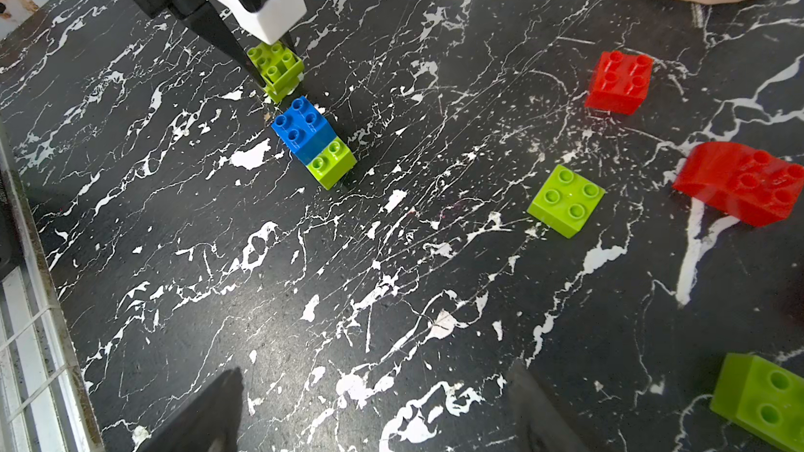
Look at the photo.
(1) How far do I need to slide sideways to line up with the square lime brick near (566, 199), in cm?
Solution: right by 11.9
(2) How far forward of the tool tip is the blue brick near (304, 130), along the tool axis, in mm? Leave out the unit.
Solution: 158
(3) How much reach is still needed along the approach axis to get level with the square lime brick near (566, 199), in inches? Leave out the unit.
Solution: 4.9
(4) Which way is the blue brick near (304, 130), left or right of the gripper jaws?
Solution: left
